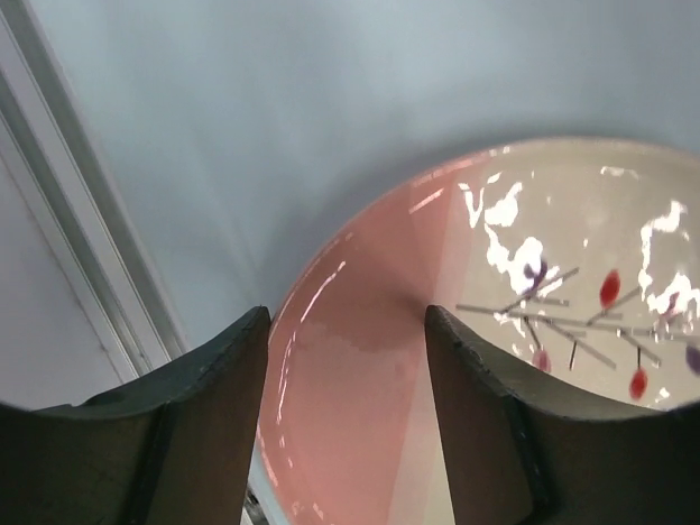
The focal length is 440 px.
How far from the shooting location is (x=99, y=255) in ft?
0.501

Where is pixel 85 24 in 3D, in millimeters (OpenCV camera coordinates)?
(-78, -71, 130)

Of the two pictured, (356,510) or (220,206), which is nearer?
(220,206)

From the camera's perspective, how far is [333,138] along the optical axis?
0.139 metres

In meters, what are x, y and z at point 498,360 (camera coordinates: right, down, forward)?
(0.033, 0.021, 0.096)

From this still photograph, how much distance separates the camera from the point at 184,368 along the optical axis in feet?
0.302

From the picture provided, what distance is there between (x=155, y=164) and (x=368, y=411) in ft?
0.372

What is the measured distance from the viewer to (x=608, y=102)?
0.134 meters

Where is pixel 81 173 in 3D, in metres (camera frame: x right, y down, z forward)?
(-0.088, -0.030, 0.144)

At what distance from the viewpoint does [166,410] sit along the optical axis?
0.224ft

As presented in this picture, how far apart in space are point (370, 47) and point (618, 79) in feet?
0.251

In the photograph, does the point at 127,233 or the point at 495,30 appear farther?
the point at 127,233

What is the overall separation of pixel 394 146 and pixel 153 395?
3.91 inches

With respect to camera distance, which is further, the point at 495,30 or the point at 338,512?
the point at 338,512

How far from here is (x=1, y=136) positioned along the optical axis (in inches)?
5.54

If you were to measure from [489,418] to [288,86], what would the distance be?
0.355 ft

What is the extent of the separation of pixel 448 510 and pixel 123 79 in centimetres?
19.5

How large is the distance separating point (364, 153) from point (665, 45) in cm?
9.5

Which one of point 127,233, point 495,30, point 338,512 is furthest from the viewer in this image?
point 338,512

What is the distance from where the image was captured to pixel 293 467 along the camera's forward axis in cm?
16.7

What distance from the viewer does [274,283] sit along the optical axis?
154 millimetres

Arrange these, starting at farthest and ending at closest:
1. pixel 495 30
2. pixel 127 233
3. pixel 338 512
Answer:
pixel 338 512 → pixel 127 233 → pixel 495 30

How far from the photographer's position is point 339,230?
0.143 m
